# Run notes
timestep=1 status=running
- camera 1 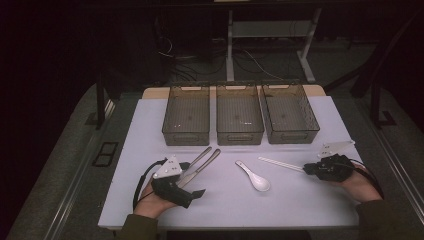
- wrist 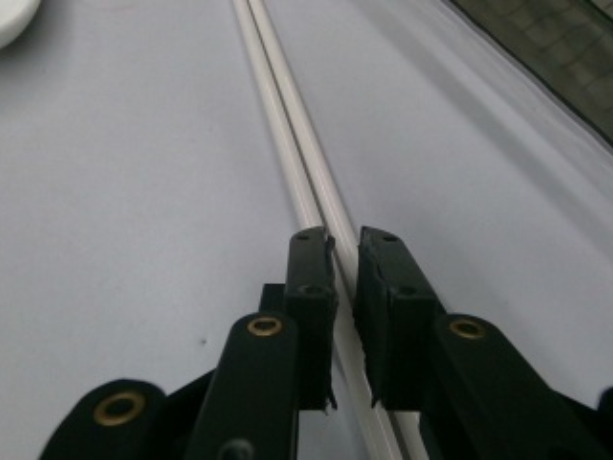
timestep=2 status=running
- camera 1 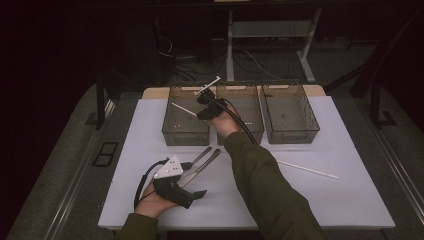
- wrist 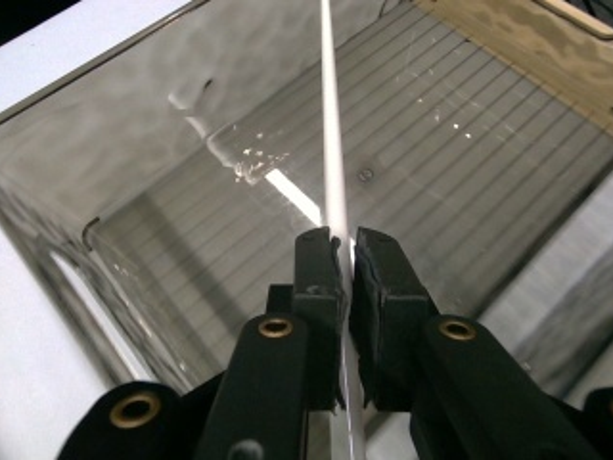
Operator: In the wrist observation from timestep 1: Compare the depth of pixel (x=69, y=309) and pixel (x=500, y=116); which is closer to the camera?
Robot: pixel (x=69, y=309)
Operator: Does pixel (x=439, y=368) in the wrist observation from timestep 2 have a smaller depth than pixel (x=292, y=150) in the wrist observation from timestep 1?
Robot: yep
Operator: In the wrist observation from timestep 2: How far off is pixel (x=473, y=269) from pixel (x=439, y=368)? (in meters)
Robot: approx. 0.144 meters
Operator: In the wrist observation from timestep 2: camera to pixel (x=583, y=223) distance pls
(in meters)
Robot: approx. 0.199 meters
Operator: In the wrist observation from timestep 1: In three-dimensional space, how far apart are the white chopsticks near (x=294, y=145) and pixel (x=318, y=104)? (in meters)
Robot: approx. 0.018 meters
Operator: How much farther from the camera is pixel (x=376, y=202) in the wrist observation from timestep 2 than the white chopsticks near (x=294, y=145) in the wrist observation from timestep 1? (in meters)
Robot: 0.073 meters
